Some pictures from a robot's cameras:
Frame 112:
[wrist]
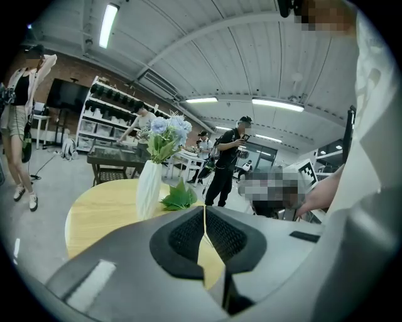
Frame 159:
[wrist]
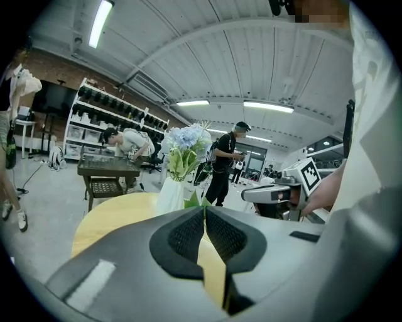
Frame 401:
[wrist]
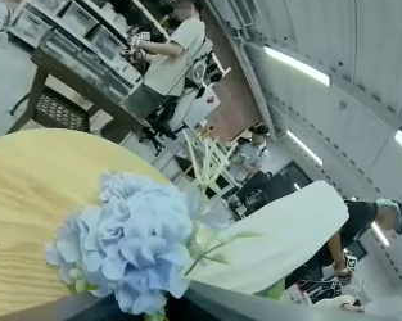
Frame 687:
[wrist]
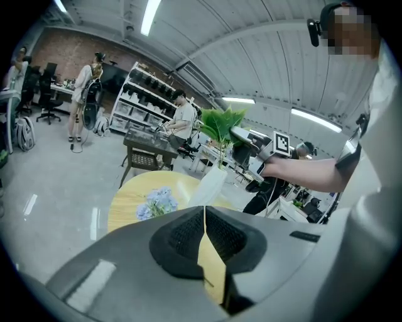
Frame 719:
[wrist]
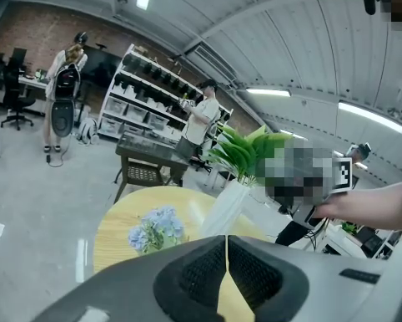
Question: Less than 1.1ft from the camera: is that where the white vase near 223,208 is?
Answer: yes

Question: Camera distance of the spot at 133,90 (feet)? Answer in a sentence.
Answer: The range from the camera to the spot at 133,90 is 7.8ft.

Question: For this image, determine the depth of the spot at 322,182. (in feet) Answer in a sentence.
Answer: The photo places the spot at 322,182 at a depth of 0.5ft.

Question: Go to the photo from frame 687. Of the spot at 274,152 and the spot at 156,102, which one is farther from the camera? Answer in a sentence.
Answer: Of the spot at 156,102 and the spot at 274,152, the one with the larger depth is the spot at 156,102.

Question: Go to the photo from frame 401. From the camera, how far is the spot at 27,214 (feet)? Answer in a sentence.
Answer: The range from the camera to the spot at 27,214 is 0.4ft.

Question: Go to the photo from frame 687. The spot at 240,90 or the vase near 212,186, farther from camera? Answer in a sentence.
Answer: Looking at the spot at 240,90 and the vase near 212,186, the one further back is the spot at 240,90.

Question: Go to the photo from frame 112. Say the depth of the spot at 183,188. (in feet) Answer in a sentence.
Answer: The spot at 183,188 lies at roughly 1.4ft from the camera.

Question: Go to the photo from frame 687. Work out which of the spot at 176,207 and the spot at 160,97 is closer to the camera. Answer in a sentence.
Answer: For the spot at 176,207 versus the spot at 160,97, closer to the camera is the spot at 176,207.

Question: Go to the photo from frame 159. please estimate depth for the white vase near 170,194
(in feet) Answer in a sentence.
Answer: As far as I can tell, the white vase near 170,194 is 0.7ft from the camera.

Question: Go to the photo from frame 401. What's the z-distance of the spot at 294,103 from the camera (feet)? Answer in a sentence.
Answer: The depth of the spot at 294,103 is 14.3ft.

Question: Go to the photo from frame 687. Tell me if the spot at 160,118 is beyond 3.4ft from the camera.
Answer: yes

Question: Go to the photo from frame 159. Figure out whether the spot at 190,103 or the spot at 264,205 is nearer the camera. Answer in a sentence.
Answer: For the spot at 264,205 versus the spot at 190,103, closer to the camera is the spot at 264,205.

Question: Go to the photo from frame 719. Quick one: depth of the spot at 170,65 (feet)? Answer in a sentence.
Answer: The range from the camera to the spot at 170,65 is 8.7ft.

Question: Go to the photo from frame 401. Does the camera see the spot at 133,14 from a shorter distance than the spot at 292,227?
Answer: no

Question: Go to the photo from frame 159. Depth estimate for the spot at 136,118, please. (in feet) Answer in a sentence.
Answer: The distance from the camera to the spot at 136,118 is 8.2ft.

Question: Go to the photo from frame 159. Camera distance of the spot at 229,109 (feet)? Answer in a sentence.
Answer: Measured from the camera, the spot at 229,109 is 10.2ft away.

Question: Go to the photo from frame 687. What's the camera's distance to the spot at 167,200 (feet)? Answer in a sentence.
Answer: The distance from the camera to the spot at 167,200 is 0.8ft.

